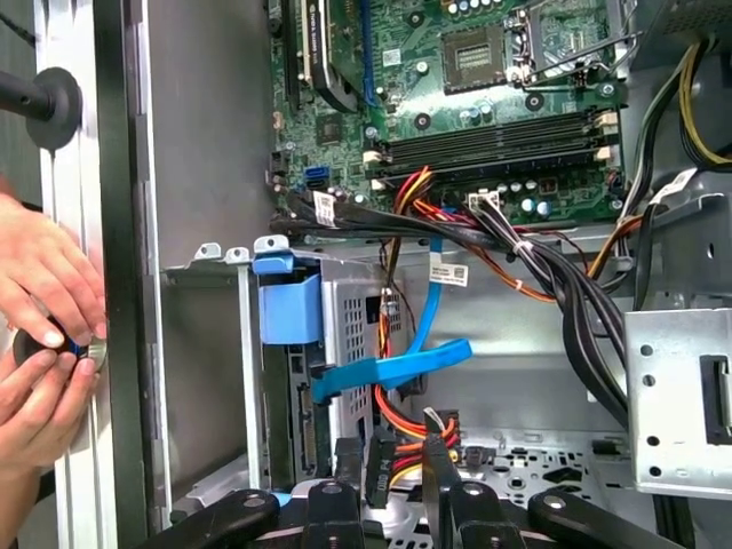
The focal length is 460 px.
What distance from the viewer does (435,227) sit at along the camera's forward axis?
9.97 inches

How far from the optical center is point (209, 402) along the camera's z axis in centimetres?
26.8

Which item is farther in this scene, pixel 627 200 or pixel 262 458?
pixel 627 200

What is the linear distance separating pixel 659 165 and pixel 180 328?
0.301 meters

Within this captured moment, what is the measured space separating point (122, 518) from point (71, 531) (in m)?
0.344

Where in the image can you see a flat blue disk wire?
(388, 368)

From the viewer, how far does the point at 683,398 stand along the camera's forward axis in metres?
0.146

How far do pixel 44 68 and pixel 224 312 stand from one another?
39.1cm

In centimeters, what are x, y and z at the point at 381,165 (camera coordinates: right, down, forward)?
(1.3, -8.1, 32.3)

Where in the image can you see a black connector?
[383,462]

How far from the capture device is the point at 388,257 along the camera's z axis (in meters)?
0.277

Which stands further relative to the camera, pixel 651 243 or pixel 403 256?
pixel 403 256

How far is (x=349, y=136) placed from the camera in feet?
1.112

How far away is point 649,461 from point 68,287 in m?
0.451

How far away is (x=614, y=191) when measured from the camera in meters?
0.274

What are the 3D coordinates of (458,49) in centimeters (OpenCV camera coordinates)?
(6.5, -15.8, 31.1)

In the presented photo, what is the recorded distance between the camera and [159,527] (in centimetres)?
20.7

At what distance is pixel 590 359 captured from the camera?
18.8 cm
